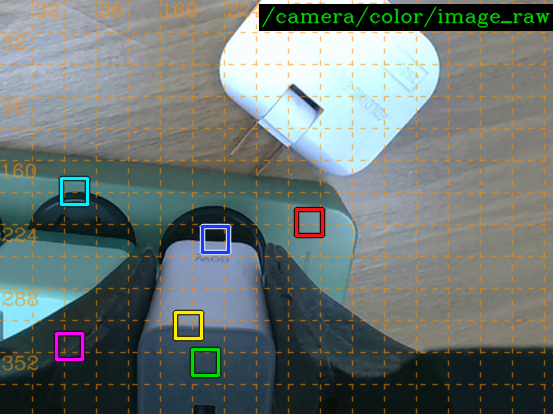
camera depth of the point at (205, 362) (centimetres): 10.2
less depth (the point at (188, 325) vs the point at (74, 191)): point at (188, 325)
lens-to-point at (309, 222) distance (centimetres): 17.2
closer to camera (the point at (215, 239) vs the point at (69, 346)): point at (69, 346)
